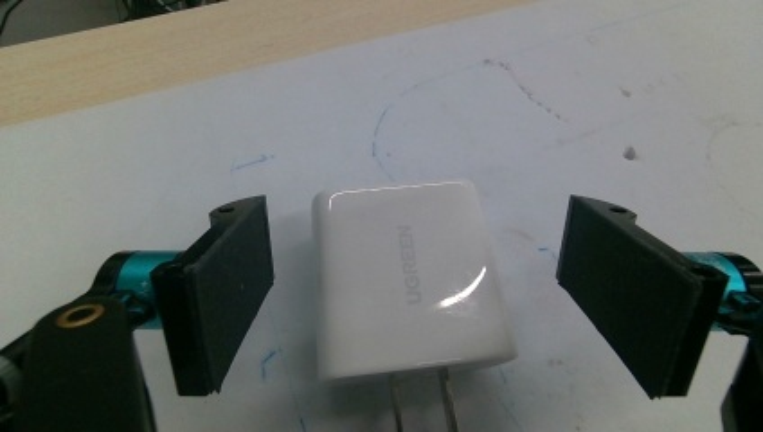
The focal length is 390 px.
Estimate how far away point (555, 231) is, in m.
0.134
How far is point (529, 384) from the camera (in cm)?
11.2
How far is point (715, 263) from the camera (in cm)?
7.5
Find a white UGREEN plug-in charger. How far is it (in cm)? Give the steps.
Pixel: (411, 315)
Endpoints: (402, 186), (418, 369)
Size in pixels = √((418 − 402)² + (369 − 186)²) = 184 px
Physical size ≈ 5.0 cm
Depth = focal length × physical size / size in pixels = 390 × 5.0 / 184 = 10.6 cm
